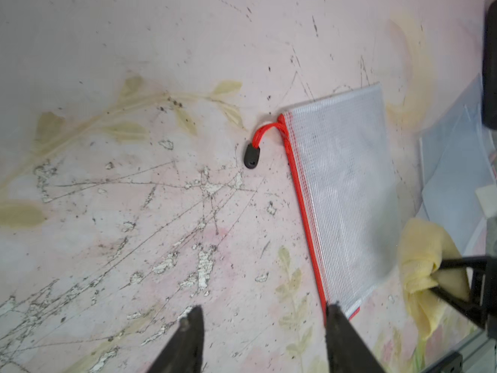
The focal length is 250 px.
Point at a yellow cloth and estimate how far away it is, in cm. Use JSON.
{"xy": [426, 245], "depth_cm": 27.6}
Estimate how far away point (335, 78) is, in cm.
28.0
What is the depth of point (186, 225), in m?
0.202
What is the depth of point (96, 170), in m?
0.169
